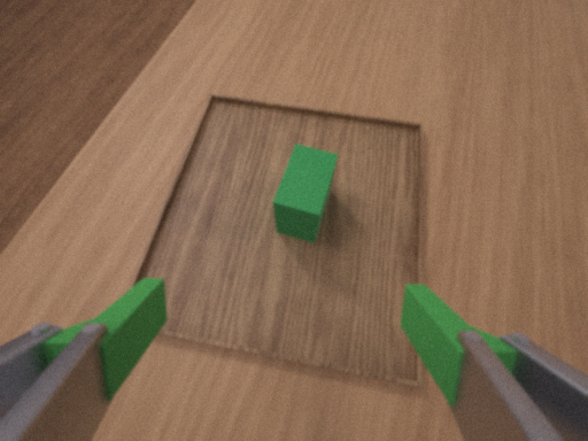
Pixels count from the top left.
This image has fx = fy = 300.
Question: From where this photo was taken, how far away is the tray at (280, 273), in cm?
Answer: About 30.2 centimeters from the camera.

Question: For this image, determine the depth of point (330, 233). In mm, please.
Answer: It's 321 millimeters away.

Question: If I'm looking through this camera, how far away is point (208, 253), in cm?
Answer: I'd estimate 31.1 centimeters.

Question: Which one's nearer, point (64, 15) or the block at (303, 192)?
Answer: The block at (303, 192) is nearer.

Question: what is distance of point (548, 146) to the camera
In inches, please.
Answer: I'd say 14.8 inches.

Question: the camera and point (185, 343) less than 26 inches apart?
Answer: Yep.

